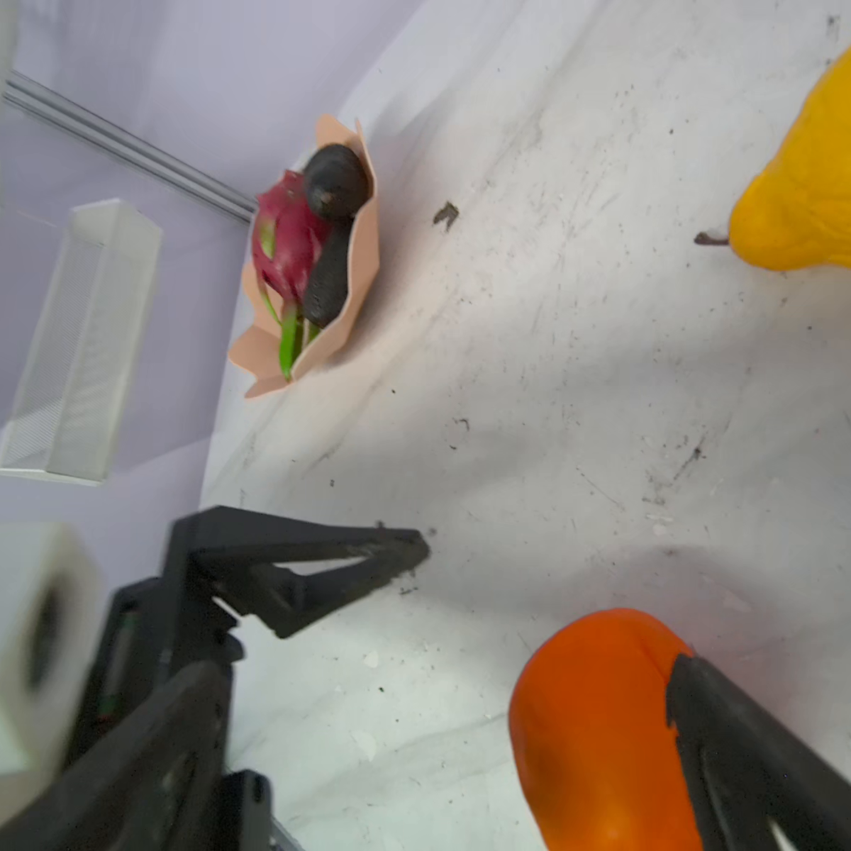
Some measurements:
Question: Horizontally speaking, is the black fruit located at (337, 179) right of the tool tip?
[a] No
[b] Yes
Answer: a

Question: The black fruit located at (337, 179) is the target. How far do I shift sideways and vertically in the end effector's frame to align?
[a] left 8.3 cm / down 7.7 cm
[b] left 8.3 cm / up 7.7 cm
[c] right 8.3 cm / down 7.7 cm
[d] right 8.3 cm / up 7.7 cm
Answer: b

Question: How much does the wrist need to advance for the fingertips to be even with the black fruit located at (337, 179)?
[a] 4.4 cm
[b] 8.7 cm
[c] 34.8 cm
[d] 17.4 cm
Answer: c

